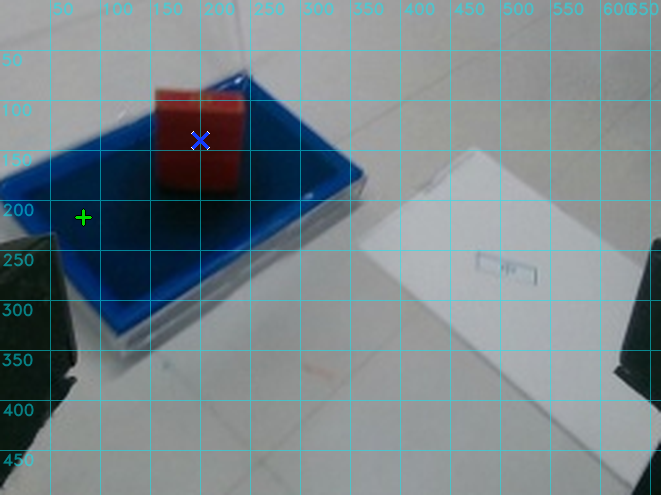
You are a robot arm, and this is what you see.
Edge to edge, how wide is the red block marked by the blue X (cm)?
3 cm
